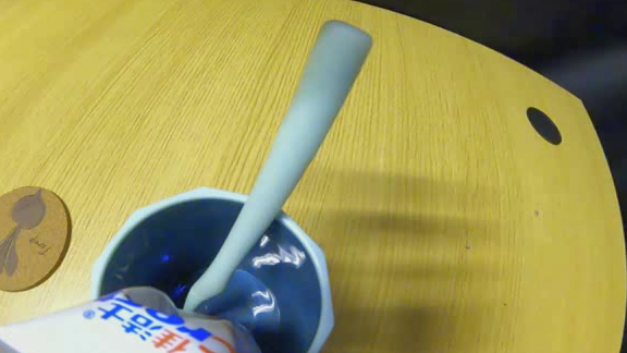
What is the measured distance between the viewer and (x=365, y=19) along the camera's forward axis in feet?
1.230

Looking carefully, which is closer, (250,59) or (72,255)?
(72,255)

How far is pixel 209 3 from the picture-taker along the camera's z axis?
347 millimetres

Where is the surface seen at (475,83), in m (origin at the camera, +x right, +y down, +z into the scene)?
(0.184, -0.120, 0.346)

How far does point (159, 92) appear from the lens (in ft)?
0.833

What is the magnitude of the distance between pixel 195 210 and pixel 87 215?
126 mm

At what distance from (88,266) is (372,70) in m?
0.295

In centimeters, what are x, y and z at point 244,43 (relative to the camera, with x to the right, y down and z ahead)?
(-5.7, -14.5, 30.6)

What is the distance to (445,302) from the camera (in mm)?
201

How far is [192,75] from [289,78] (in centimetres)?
8.0

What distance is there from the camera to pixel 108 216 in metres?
0.189

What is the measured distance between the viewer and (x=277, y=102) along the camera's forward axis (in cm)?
26.6

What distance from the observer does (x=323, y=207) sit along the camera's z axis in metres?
0.221

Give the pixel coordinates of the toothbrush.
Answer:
[303,122]

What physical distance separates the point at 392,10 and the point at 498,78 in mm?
170

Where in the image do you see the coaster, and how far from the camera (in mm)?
(22, 239), 164 mm

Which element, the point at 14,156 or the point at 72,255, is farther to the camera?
the point at 14,156

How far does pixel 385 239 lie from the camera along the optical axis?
0.712ft

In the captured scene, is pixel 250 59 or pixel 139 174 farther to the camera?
pixel 250 59
